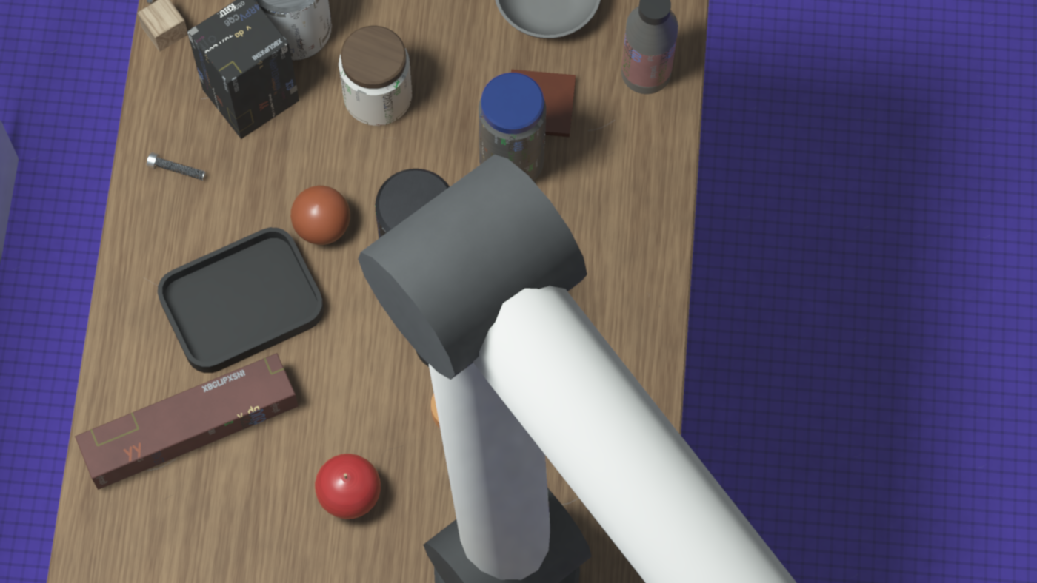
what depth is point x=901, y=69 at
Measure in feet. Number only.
10.3
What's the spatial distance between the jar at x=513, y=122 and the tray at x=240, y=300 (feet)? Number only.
1.0
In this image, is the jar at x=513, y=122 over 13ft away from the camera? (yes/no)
no
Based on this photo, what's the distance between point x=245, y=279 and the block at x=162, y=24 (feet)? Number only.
0.9
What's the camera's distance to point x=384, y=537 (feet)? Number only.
7.3
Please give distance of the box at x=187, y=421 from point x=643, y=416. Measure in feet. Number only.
2.6
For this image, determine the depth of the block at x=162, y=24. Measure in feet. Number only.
7.7
